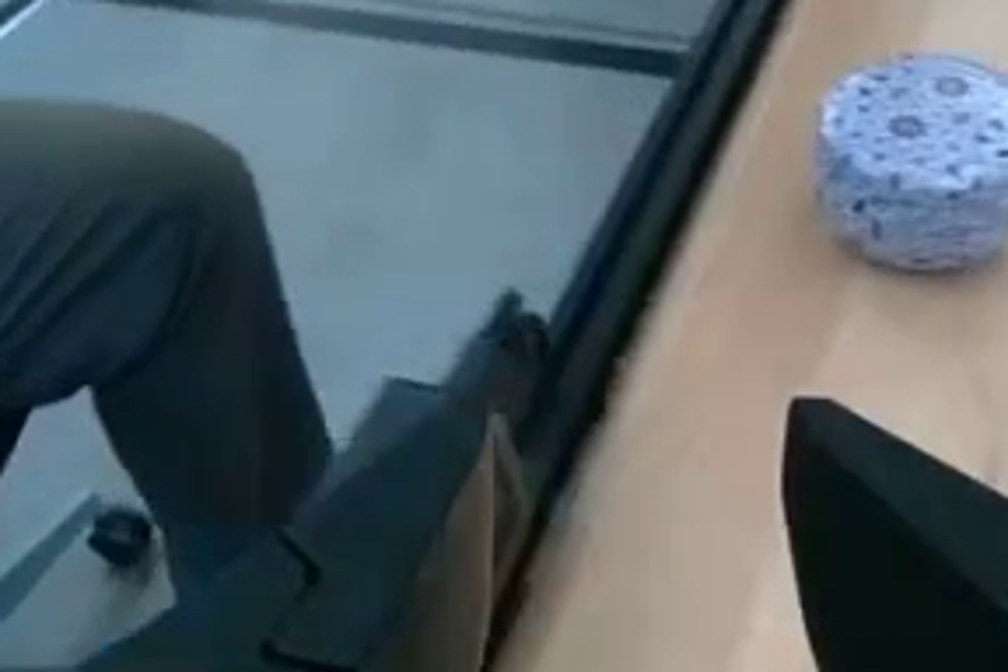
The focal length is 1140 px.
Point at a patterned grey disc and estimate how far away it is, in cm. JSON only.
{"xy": [936, 124], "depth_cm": 30.7}
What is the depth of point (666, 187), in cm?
36.1
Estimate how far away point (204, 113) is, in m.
1.82
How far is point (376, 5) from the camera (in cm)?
201.5
